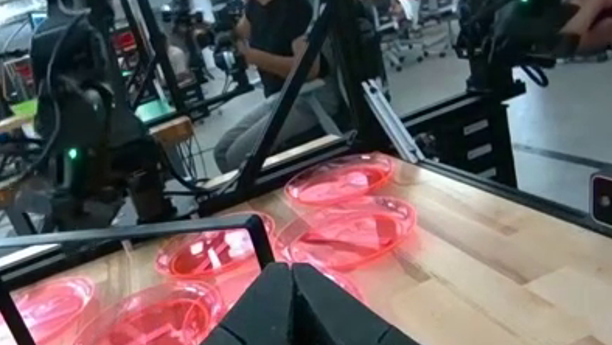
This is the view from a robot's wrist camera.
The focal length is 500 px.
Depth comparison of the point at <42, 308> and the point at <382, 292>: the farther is the point at <42, 308>.
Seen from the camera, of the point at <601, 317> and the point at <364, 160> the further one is the point at <364, 160>.
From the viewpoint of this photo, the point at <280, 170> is 81.2 cm away.
